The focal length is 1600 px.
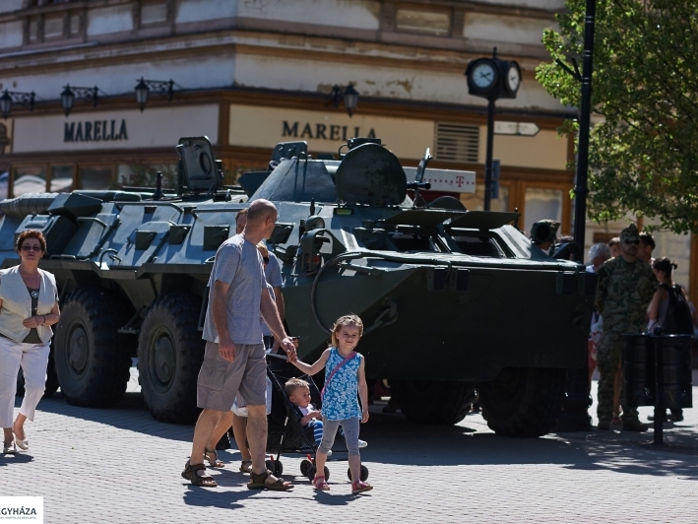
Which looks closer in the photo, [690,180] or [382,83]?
[690,180]

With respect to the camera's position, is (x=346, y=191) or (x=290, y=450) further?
(x=346, y=191)

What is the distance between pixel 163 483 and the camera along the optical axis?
1025 centimetres

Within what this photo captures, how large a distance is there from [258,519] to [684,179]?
7.35m

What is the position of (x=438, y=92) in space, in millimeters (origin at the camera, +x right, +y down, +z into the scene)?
(1660, -3147, 29668)

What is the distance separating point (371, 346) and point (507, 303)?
1180 millimetres

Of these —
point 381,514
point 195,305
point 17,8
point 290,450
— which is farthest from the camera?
point 17,8

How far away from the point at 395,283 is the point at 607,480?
7.43ft

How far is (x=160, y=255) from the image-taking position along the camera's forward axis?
14.6 m

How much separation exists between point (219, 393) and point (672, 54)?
22.7 feet

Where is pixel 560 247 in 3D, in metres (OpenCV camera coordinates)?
(1.88, -0.13, 14.20)

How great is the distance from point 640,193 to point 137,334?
16.7 ft

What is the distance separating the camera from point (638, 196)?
15.8 metres

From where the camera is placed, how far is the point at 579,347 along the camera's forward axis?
44.2 ft

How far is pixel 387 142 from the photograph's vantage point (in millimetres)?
29224

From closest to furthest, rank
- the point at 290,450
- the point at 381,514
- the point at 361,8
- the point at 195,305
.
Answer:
the point at 381,514 < the point at 290,450 < the point at 195,305 < the point at 361,8

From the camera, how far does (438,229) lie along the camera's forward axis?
1376cm

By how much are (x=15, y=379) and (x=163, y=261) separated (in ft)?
9.61

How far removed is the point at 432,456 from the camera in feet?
40.8

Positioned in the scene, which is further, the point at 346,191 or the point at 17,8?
the point at 17,8

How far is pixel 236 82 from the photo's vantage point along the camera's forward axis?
90.4ft

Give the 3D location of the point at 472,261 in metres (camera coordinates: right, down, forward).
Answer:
(0.99, 0.00, 12.83)

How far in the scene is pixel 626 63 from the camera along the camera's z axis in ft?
51.2
